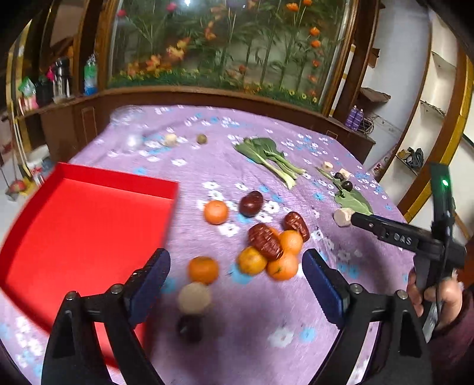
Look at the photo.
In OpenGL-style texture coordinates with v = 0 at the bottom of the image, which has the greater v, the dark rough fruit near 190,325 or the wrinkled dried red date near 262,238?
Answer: the wrinkled dried red date
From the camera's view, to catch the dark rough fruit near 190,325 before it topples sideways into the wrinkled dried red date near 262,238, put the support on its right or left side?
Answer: right
